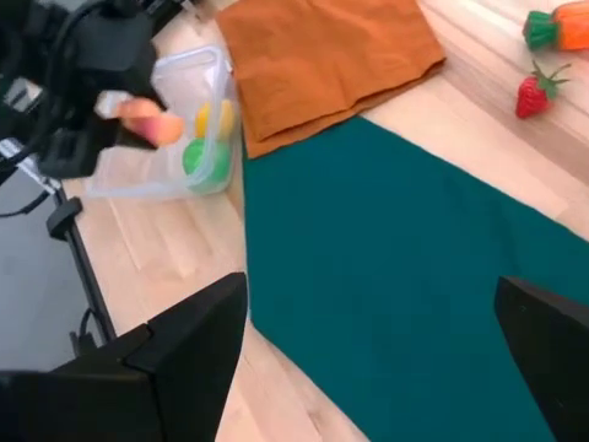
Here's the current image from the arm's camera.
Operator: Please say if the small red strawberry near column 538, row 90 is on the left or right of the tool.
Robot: right
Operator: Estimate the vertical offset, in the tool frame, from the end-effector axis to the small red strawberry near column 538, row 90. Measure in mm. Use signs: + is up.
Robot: 44
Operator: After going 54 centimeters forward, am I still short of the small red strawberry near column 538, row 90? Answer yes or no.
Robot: No
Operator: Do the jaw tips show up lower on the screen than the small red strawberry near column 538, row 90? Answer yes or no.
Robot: Yes
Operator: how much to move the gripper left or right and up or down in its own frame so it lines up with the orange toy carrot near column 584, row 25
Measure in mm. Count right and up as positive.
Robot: (202, 95)
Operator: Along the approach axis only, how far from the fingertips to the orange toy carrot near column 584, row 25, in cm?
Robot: 27.1
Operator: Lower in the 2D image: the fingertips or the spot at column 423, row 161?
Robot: The fingertips
